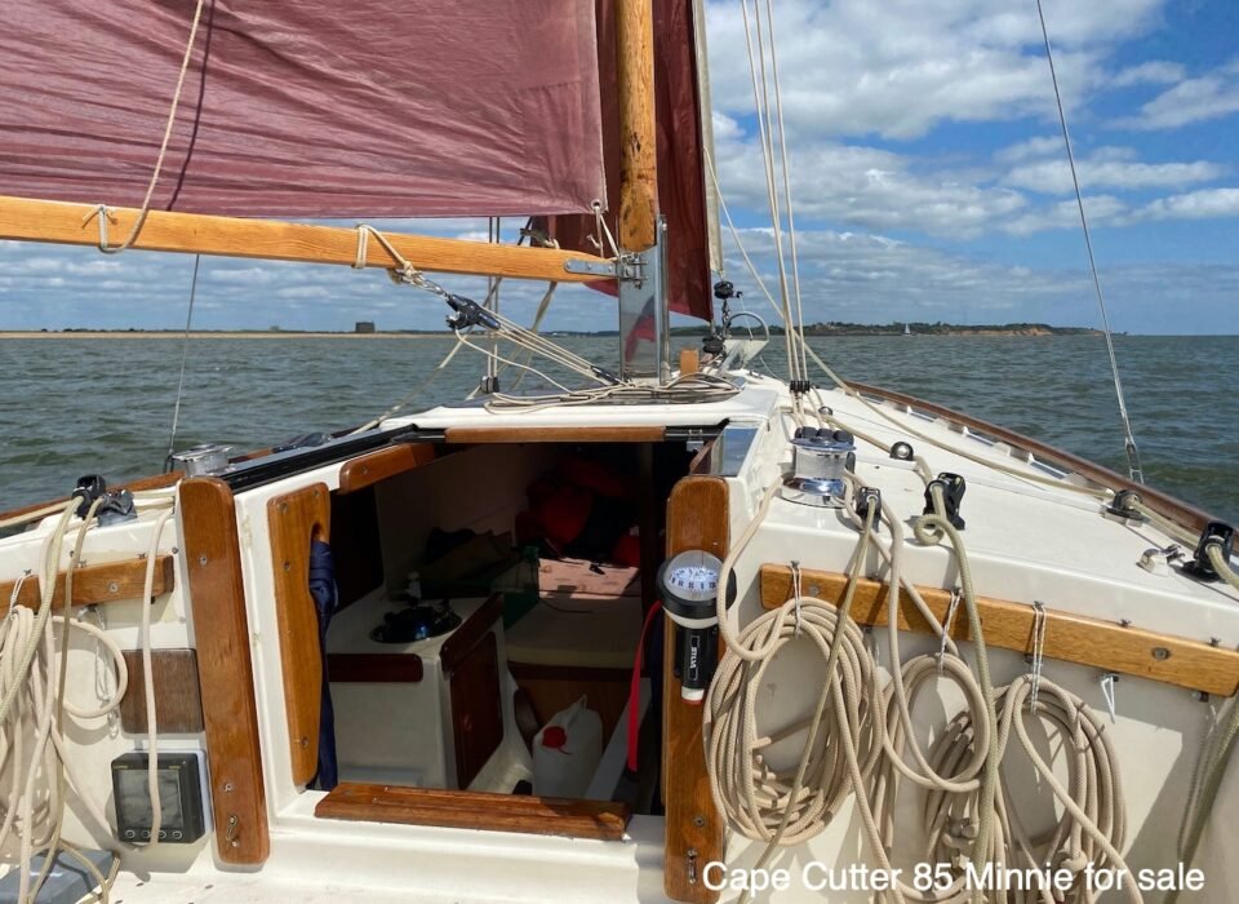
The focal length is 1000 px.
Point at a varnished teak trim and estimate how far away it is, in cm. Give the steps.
Location: (223, 670)
Endpoints: (204, 477), (247, 860)
Size in the image = sqrt((247 - 204)^2 + (860 - 477)^2) = 385 px
Real size ≈ 61.5 cm
Distance from the camera = focal length * real size / size in the image = 1000 * 61.5 / 385 = 159.7 cm
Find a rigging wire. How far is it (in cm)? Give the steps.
Location: (182, 366)
Endpoints: (167, 469), (198, 255)
Size in the image = sqrt((198 - 167)^2 + (469 - 255)^2) = 216 px
Real size ≈ 60.4 cm
Distance from the camera = focal length * real size / size in the image = 1000 * 60.4 / 216 = 279.6 cm
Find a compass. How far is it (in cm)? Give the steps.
Location: (695, 616)
Endpoints: (692, 549), (697, 701)
Size in the image = sqrt((697 - 692)^2 + (701 - 549)^2) = 152 px
Real size ≈ 22.3 cm
Distance from the camera = focal length * real size / size in the image = 1000 * 22.3 / 152 = 146.7 cm
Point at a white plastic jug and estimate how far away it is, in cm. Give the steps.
Location: (567, 752)
Endpoints: (550, 796), (585, 699)
Size in the image = sqrt((585 - 550)^2 + (796 - 699)^2) = 103 px
Real size ≈ 23.2 cm
Distance from the camera = focal length * real size / size in the image = 1000 * 23.2 / 103 = 225.2 cm
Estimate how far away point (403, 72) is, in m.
2.181
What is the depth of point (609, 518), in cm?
358.1
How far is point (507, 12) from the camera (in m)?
2.272
